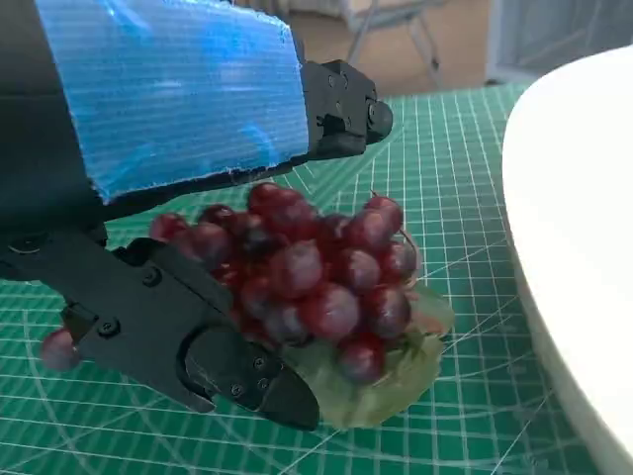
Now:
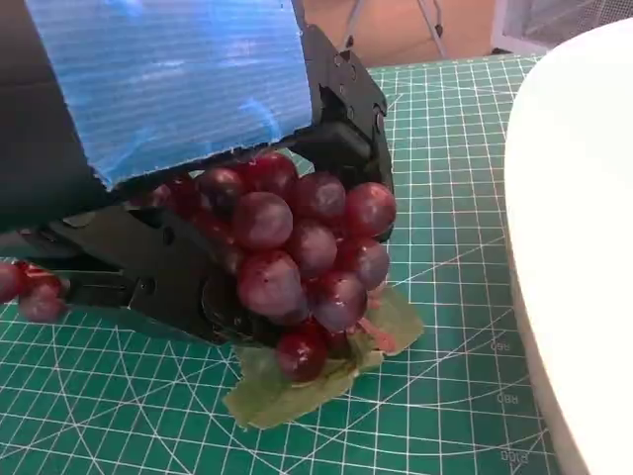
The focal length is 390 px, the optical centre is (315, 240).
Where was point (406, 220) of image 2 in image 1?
[419, 228]
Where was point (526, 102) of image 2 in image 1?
[516, 122]
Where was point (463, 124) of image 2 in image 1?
[465, 146]
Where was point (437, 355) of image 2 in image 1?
[455, 337]
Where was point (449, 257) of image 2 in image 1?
[459, 257]
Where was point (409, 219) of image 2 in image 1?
[423, 227]
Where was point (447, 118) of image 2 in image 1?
[450, 141]
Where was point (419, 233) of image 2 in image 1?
[432, 238]
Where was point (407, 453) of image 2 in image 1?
[434, 416]
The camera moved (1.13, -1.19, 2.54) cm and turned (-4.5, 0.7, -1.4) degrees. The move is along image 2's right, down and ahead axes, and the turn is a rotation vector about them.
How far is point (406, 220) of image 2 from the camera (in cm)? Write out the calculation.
Match in image 1: (419, 228)
Lens distortion: small
With the camera's turn undone = (419, 228) rotated by (4.5, -0.7, 1.4) degrees = (415, 200)
Shift in y = 200 - 220 = -20 px
Pixels from centre = 200 - 240 = -40 px
Depth = (focal length * move down - pixels from centre * move ahead) / shift = (390 * (-1.19) - (-40) * 2.54) / (-20) = (-464.1 - (-101.6)) / (-20) = -362.5 / (-20) = 18.1 cm
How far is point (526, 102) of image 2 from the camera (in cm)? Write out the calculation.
Match in image 1: (516, 122)
Lens distortion: small
With the camera's turn undone = (516, 122) rotated by (4.5, -0.7, 1.4) degrees = (519, 94)
Shift in y = 94 - 102 = -8 px, too small to triangulate
Depth by eye: about 11.7 cm
